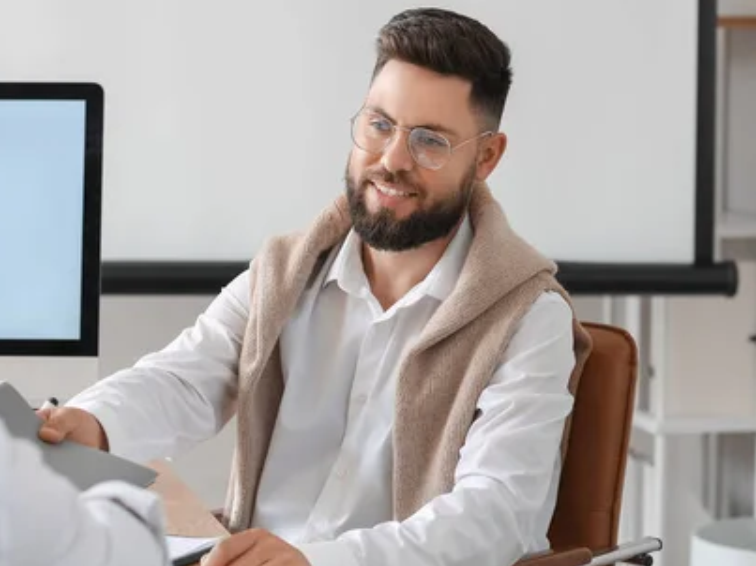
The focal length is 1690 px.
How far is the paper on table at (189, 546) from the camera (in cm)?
166.5
